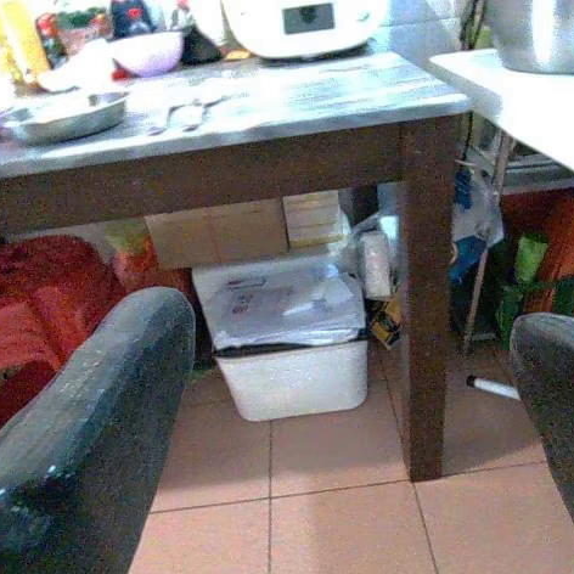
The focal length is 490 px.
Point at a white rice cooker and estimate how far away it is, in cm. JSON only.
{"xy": [276, 29], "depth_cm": 84.2}
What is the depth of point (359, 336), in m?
0.976
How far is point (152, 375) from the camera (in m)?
0.077
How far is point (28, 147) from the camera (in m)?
0.565
